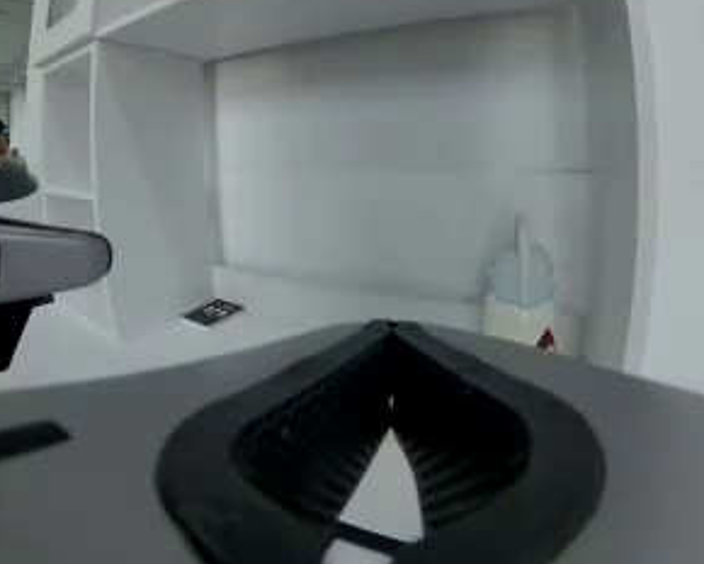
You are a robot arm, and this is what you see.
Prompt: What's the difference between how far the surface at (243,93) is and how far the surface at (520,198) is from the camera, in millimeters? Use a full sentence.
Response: Relative to the surface at (520,198), the surface at (243,93) is further back by 155 millimetres.

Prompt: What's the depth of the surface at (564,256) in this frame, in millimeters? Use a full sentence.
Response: Seen from the camera, the surface at (564,256) lies at a depth of 474 millimetres.

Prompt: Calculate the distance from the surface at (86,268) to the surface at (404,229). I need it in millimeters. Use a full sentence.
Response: In the real scene, the surface at (86,268) and the surface at (404,229) are separated by 472 millimetres, point to point.

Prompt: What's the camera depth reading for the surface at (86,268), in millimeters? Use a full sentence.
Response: Seen from the camera, the surface at (86,268) lies at a depth of 153 millimetres.

